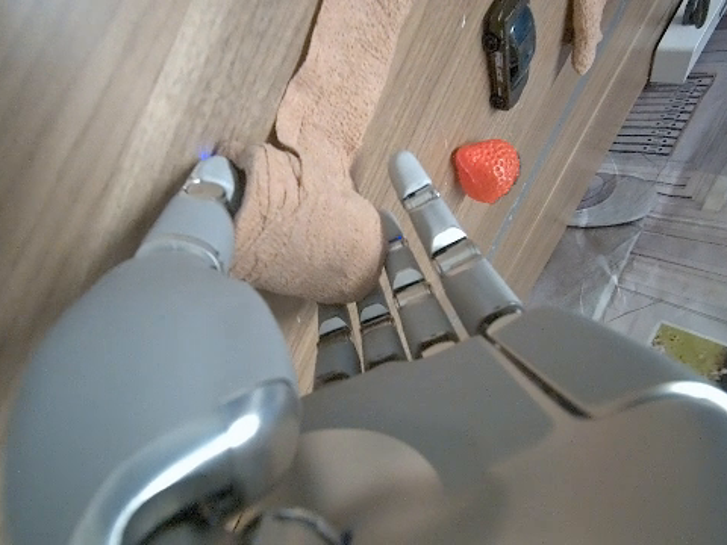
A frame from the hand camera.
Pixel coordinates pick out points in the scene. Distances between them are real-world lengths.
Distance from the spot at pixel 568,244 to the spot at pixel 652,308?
approximately 144 millimetres
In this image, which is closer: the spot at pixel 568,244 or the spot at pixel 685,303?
the spot at pixel 685,303
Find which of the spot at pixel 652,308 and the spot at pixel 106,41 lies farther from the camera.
the spot at pixel 652,308
